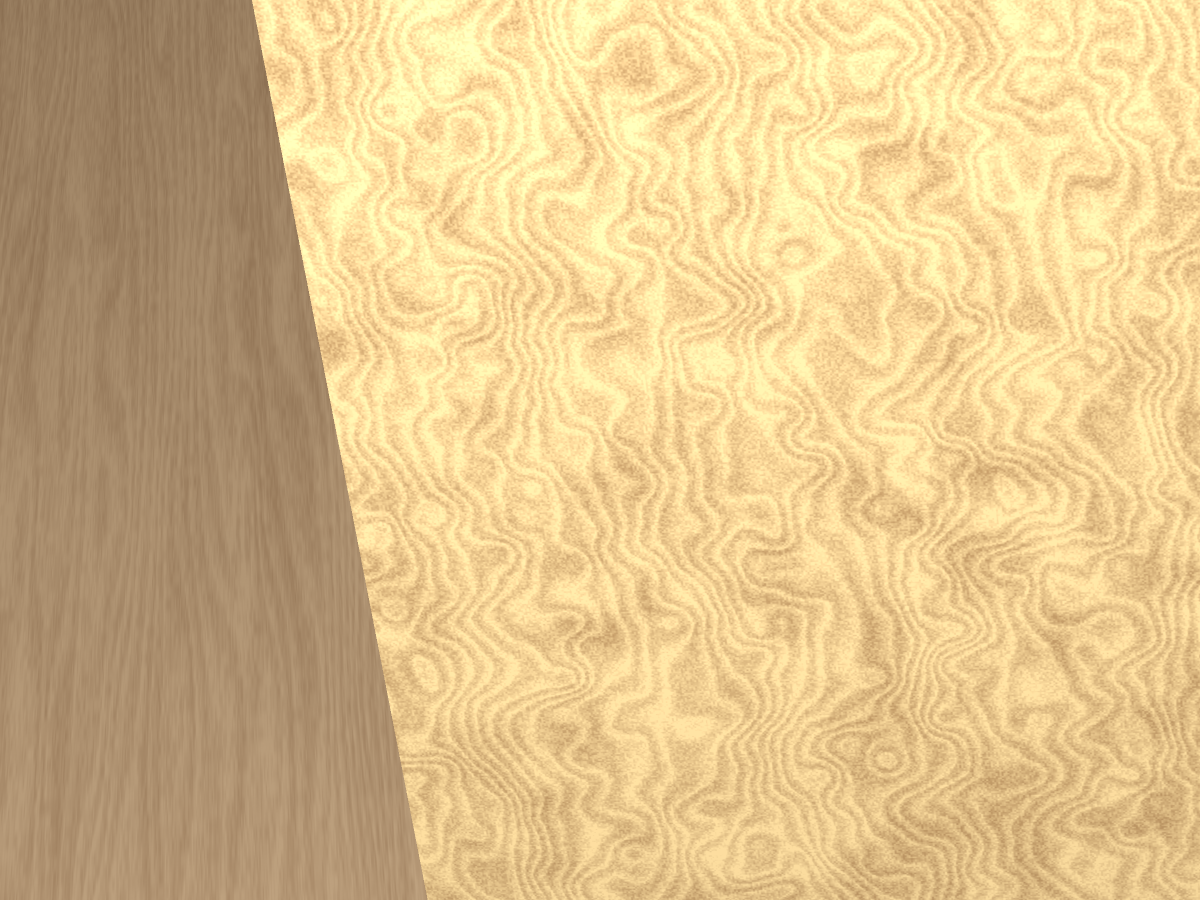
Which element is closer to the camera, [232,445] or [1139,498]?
[1139,498]

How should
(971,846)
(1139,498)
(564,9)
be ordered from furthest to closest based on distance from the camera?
(971,846)
(1139,498)
(564,9)

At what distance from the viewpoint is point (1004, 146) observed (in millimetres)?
615

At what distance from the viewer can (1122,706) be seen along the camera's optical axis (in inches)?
26.78

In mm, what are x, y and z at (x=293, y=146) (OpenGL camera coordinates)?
(-51, 50, -629)

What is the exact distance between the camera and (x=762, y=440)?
25.75 inches

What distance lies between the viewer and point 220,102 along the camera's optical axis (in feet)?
4.889

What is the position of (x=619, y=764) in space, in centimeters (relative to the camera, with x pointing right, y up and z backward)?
(0.4, -5.8, -70.0)

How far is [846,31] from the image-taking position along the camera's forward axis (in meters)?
0.606

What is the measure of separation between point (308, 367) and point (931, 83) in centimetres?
73.6

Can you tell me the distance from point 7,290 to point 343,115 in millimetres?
790

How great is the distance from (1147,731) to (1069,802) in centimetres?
2.2

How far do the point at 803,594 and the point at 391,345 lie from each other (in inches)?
3.42

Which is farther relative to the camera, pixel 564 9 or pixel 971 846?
pixel 971 846

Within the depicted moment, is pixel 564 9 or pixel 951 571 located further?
pixel 951 571

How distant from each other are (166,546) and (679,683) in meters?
0.585

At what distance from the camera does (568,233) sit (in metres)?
0.633

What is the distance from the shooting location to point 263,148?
4.779ft

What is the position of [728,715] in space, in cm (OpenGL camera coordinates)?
(2.3, -4.8, -69.1)

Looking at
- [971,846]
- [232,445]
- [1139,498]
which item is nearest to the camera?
[1139,498]

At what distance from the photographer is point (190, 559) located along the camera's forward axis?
124.3 cm

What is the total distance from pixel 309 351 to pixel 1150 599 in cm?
70.2

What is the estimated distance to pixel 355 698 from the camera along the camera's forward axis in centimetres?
117.3
